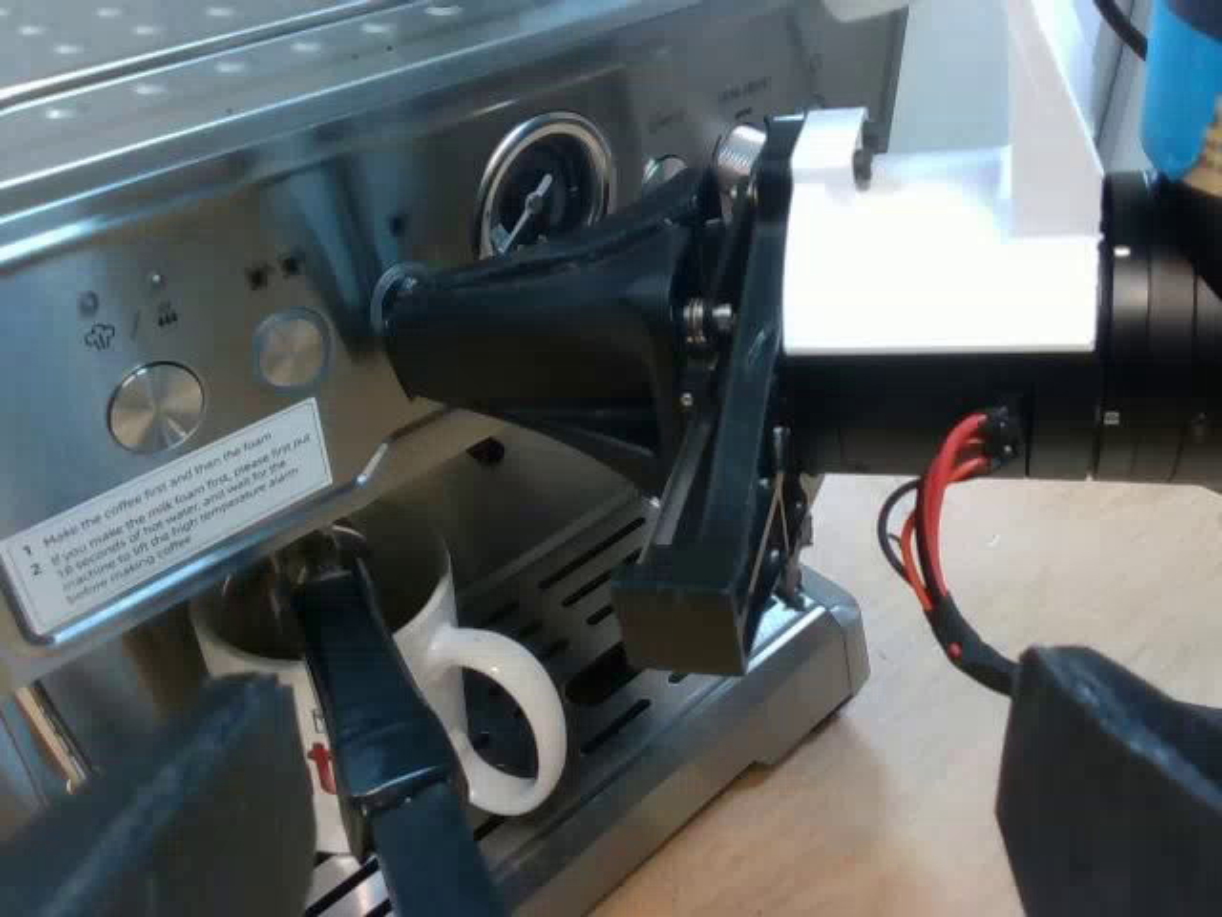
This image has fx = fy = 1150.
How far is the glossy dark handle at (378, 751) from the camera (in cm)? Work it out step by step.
Actual span ≈ 2.4 cm
Edge pixels: (335, 766), (443, 730)
Apparent span = sqrt((443 - 335)^2 + (766 - 730)^2) = 114 px
Depth = focal length * actual span / apparent span = 1150 * 2.4 / 114 = 24.2 cm
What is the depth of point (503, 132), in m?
0.262
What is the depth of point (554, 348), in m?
0.233
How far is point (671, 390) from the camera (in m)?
0.222
